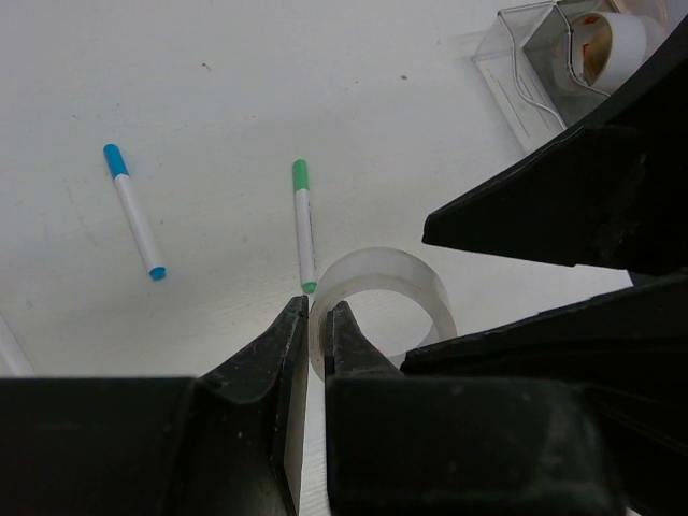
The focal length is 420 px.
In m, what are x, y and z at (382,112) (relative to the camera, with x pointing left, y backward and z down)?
(-0.048, -0.436, -0.155)

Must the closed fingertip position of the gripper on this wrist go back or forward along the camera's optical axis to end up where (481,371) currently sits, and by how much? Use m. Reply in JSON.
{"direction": "back", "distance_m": 0.049}

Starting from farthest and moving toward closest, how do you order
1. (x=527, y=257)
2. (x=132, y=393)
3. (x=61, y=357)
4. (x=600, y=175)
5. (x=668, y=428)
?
1. (x=61, y=357)
2. (x=527, y=257)
3. (x=600, y=175)
4. (x=668, y=428)
5. (x=132, y=393)

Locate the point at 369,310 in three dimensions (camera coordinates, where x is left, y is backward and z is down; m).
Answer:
(-0.029, -0.372, 0.042)

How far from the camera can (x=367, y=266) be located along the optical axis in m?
0.135

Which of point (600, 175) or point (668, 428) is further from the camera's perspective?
point (600, 175)

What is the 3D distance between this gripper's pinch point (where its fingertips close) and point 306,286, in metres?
0.211

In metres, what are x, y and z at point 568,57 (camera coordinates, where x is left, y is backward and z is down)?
(-0.253, -0.455, -0.223)

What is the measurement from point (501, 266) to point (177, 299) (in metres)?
0.302

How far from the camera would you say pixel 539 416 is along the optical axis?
32 millimetres

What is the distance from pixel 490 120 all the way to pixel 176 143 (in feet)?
1.087

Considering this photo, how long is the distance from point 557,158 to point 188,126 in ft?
1.086

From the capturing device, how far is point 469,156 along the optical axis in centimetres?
44.6

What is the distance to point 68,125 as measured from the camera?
0.355 meters

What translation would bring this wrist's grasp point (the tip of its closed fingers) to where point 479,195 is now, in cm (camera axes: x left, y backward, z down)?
(-5.8, -0.3, -4.1)

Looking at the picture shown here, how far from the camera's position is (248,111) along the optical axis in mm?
400

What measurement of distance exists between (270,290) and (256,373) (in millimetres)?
277

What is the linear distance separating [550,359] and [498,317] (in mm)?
330

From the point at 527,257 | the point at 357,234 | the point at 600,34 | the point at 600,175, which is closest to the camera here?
the point at 600,175

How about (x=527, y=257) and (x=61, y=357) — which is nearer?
(x=527, y=257)

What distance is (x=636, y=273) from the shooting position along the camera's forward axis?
0.513 ft

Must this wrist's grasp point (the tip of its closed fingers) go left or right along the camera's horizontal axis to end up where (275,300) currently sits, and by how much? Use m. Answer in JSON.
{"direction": "left", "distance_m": 0.045}

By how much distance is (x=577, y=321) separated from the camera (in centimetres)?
8.7

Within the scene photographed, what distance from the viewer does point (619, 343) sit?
8.0 centimetres

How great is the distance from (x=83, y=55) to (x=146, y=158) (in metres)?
0.117

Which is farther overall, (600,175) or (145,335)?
(145,335)

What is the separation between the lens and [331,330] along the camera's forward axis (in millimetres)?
117
